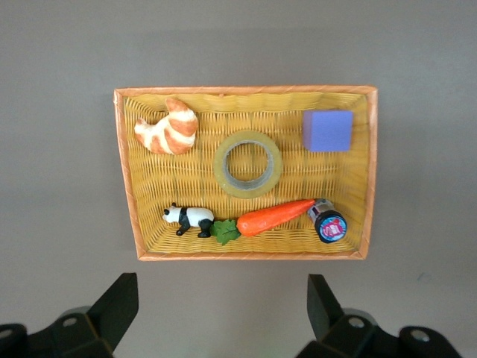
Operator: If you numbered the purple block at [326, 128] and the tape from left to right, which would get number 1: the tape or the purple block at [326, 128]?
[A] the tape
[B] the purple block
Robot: A
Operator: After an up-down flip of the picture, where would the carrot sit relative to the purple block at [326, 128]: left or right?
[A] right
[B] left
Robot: B
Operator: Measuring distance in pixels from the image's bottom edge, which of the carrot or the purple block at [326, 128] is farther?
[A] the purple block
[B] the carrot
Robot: A
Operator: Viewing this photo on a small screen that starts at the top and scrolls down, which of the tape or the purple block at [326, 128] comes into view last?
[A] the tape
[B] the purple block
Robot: A
